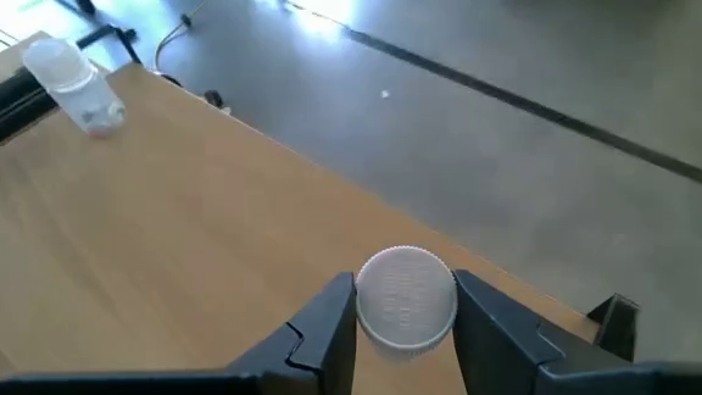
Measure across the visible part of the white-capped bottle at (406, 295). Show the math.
Physical size: about 2.7 cm
Edge pixels: (404, 245), (409, 353)
Apparent size = sqrt((409 - 404)^2 + (353 - 245)^2) = 108 px
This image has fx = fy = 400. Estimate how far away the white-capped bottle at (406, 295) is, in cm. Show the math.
Depth = focal length * physical size / apparent size = 400 * 2.7 / 108 = 10.0 cm
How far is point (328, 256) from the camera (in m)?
0.243
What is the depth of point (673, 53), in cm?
190.9
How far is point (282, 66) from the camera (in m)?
1.906
